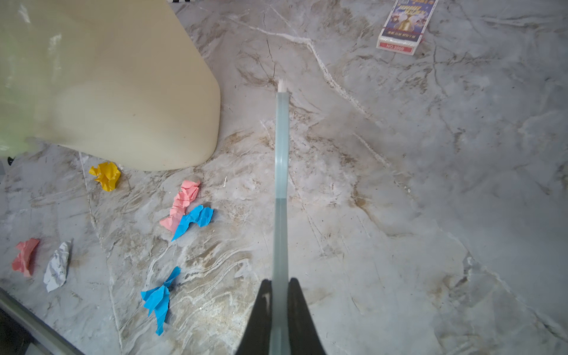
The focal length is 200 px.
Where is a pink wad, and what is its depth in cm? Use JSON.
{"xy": [186, 195], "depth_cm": 34.5}
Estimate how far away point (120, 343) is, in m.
0.309
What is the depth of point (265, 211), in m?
0.307
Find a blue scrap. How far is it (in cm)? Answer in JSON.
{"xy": [156, 297], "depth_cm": 29.7}
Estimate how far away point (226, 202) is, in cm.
32.9
